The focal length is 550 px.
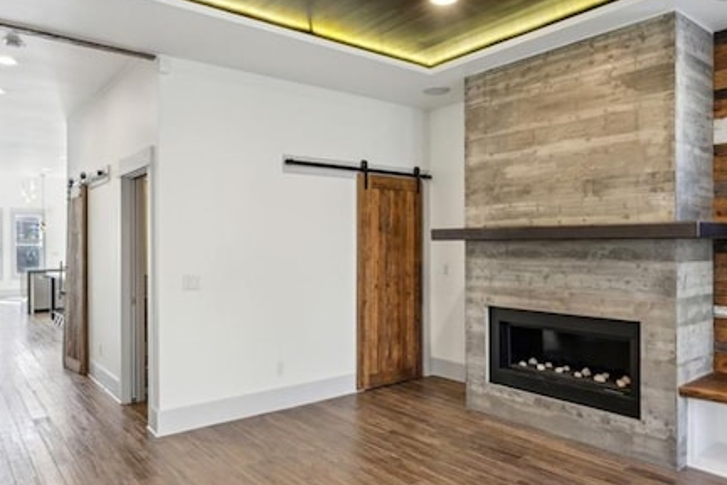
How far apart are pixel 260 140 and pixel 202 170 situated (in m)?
0.61

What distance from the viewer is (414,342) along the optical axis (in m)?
6.02

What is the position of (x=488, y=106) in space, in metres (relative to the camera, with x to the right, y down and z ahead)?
(1.08, -1.17, 4.65)

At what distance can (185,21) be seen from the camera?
3630 mm

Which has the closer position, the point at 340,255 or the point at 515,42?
the point at 515,42

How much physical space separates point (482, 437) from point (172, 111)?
3.49 meters

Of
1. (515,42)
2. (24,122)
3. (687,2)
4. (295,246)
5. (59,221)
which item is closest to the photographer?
(687,2)

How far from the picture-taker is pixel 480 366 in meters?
4.72

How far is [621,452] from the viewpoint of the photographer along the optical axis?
3.74m

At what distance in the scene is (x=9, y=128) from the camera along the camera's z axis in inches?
302

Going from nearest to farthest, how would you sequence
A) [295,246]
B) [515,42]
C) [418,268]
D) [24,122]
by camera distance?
1. [515,42]
2. [295,246]
3. [418,268]
4. [24,122]

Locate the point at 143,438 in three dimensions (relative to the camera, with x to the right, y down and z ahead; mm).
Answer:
(-1655, 1478, 4209)

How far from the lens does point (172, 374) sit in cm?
434

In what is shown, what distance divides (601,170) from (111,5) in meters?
3.42

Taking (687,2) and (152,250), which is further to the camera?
(152,250)

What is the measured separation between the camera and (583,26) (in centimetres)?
370

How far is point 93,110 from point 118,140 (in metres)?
1.11

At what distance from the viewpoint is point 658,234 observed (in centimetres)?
335

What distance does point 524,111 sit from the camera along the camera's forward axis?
435 centimetres

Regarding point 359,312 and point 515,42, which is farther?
point 359,312

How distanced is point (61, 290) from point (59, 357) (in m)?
4.54

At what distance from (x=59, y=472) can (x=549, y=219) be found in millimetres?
3824

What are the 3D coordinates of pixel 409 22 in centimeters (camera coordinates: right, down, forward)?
(36, -168, 411)
